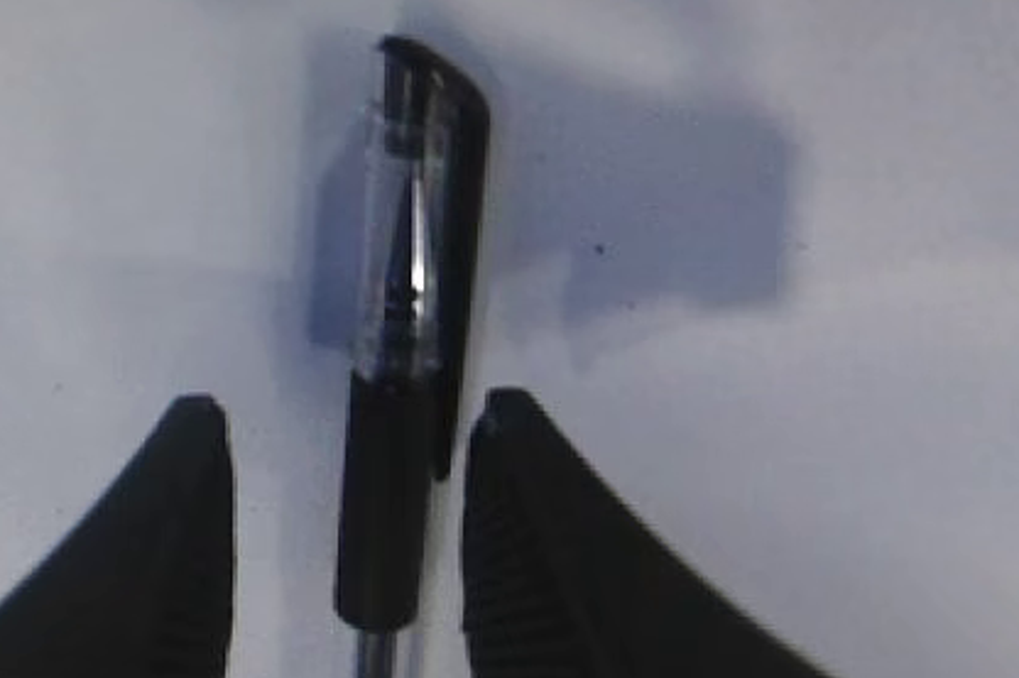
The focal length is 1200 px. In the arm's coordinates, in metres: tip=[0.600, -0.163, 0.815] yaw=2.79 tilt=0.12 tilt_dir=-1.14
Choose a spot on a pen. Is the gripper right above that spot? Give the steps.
Pen: at (405, 346)
Where the gripper would land: (347, 354)
Error right in the picture ≈ 0.007 m
Error up in the picture ≈ 0.001 m
Picture right, in the arm's axes = (cos(yaw), sin(yaw)) = (cos(2.79), sin(2.79)) = (-0.939, 0.344)
Picture up, in the arm's axes = (-sin(yaw), cos(yaw)) = (-0.344, -0.939)
Move = error right * picture right + error up * picture up = 0.007 * (-0.939, 0.344) + 0.001 * (-0.344, -0.939) = (-0.007, 0.001) m
New position = tip + move = (0.600, -0.163) + (-0.007, 0.001) = (0.593, -0.162) m
Length of the move = sqrt((-0.007)^2 + 0.001^2) = 0.007 m
Lined up (within 0.02 m)? 0.007 < 0.02, so yes
